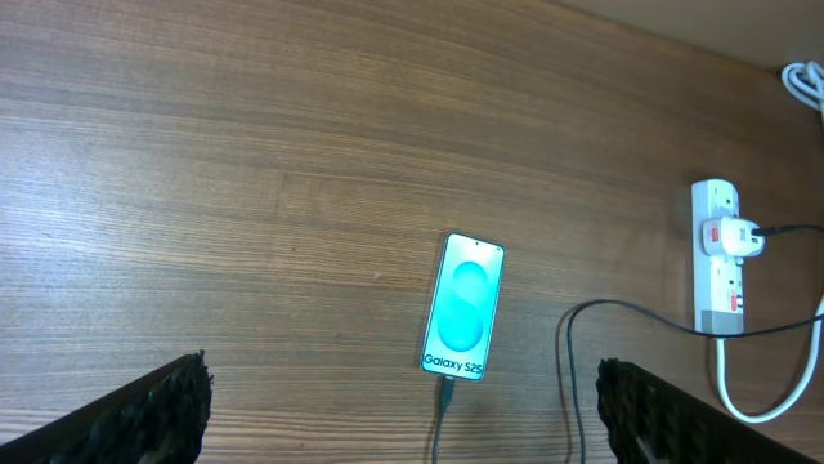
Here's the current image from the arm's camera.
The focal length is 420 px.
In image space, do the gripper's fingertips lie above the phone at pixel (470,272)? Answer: no
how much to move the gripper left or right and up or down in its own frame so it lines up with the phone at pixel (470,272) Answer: right: 6.1cm and down: 16.2cm
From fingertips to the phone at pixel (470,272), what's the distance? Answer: approximately 35.7cm
